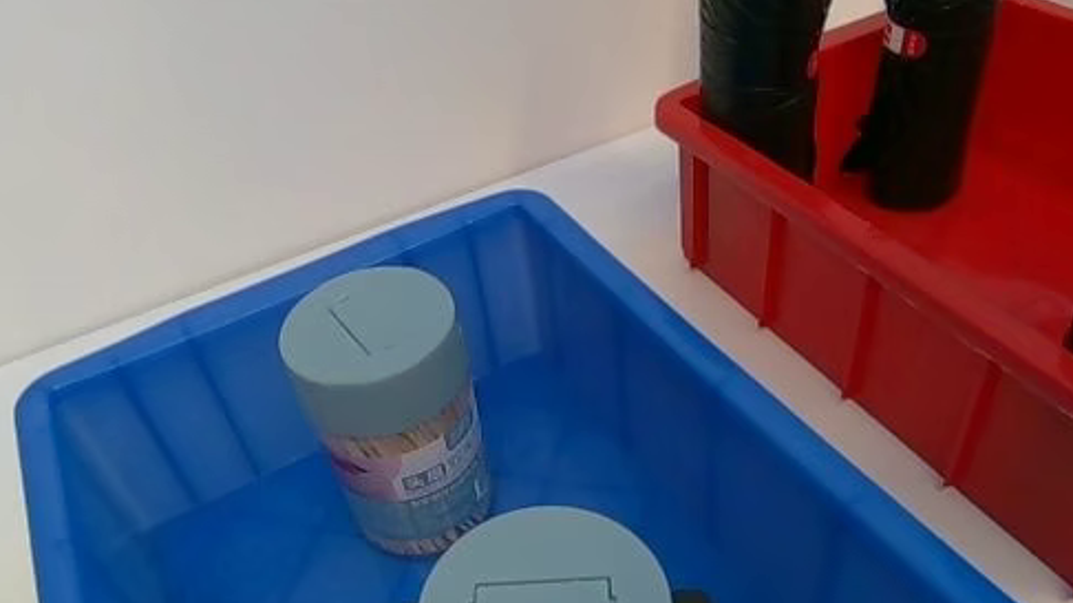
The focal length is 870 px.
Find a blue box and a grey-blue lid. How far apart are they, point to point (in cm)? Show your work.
Blue box: pixel (215, 595), depth ≈ 27.2 cm
Grey-blue lid: pixel (372, 350), depth ≈ 22.7 cm
Offset in the image plane ≈ 9.6 cm
Depth offset = 27.2 - 22.7 = 4.5 cm
Straight-line distance = √(offset in the image plane² + depth offset²) = √(9.6² + 4.5²) = 10.6 cm
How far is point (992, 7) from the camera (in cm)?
32.7
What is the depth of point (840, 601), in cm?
20.8
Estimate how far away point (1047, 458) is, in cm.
23.4
